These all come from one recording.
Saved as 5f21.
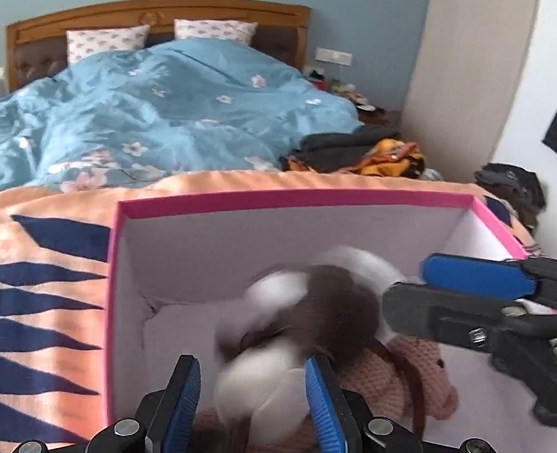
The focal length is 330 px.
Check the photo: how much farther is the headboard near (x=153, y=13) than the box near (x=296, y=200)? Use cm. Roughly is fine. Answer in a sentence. The range offset of the headboard near (x=153, y=13) beyond the box near (x=296, y=200) is 125 cm.
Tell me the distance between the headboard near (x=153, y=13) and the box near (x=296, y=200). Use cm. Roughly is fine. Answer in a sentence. The straight-line distance between the headboard near (x=153, y=13) and the box near (x=296, y=200) is 184 cm.
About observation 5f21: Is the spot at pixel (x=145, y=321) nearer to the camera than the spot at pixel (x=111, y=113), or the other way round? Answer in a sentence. Between the spot at pixel (x=111, y=113) and the spot at pixel (x=145, y=321), the one that comes first in depth is the spot at pixel (x=145, y=321).
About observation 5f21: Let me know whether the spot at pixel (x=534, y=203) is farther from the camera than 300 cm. No.
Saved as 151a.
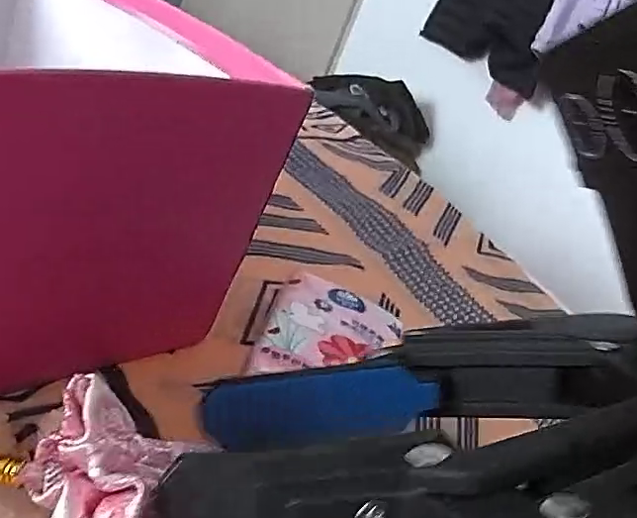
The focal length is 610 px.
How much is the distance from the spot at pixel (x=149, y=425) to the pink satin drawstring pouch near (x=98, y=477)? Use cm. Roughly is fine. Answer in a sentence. The spot at pixel (x=149, y=425) and the pink satin drawstring pouch near (x=98, y=477) sit about 9 cm from each other.
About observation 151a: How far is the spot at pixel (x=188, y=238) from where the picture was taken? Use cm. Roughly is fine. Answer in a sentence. The spot at pixel (x=188, y=238) lies at roughly 19 cm from the camera.
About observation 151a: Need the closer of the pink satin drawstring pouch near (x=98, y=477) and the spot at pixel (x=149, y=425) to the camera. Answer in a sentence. Comparing the pink satin drawstring pouch near (x=98, y=477) with the spot at pixel (x=149, y=425), the nearer to the camera is the pink satin drawstring pouch near (x=98, y=477).
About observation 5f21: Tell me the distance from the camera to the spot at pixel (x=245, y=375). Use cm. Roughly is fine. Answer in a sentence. Measured from the camera, the spot at pixel (x=245, y=375) is 11 cm away.
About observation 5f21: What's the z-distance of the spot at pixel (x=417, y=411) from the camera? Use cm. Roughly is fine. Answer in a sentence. The spot at pixel (x=417, y=411) is at a depth of 16 cm.
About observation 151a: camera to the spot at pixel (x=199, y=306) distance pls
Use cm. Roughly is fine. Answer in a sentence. The z-distance from the camera to the spot at pixel (x=199, y=306) is 21 cm.
